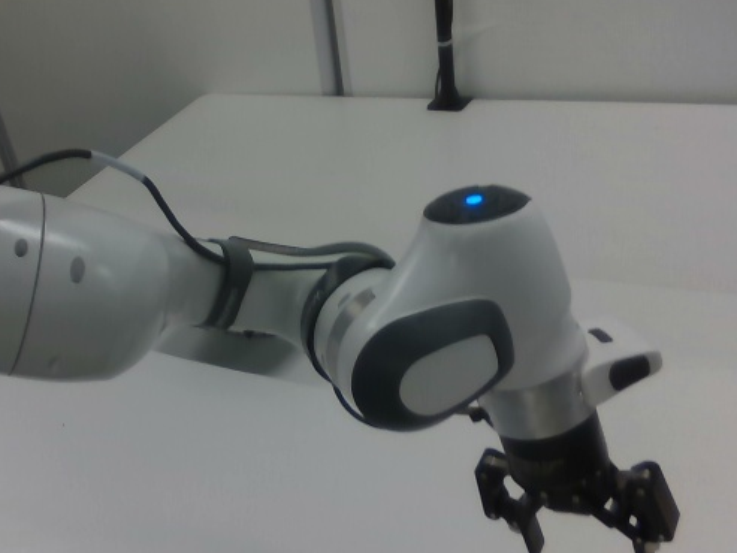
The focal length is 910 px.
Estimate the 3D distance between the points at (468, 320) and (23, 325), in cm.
27.8
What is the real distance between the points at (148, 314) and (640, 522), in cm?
43.6
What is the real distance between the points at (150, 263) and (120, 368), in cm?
6.5
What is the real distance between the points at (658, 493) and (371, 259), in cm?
27.9
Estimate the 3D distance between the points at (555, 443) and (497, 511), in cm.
13.4
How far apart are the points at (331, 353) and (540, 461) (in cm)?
18.5
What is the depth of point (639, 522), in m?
0.709
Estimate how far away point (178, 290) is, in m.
0.609
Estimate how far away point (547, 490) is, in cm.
71.4
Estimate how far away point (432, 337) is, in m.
0.577
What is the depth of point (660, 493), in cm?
68.2
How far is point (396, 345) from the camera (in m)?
0.578
